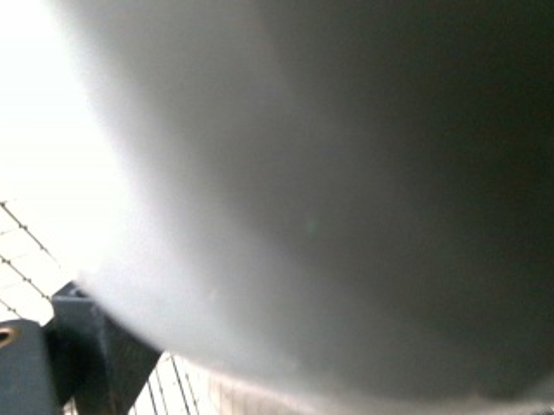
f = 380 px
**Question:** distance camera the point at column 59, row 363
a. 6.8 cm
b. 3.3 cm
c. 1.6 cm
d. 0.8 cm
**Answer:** a.

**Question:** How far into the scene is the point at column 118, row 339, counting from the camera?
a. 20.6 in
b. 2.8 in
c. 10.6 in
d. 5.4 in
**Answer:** b.

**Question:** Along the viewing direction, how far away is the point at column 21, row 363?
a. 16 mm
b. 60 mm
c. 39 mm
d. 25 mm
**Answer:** b.

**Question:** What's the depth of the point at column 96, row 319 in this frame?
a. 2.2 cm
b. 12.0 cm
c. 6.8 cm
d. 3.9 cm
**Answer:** c.

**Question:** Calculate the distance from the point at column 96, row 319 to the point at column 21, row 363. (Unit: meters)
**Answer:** 0.012 m

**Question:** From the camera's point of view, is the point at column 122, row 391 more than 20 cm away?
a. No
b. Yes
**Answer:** a.

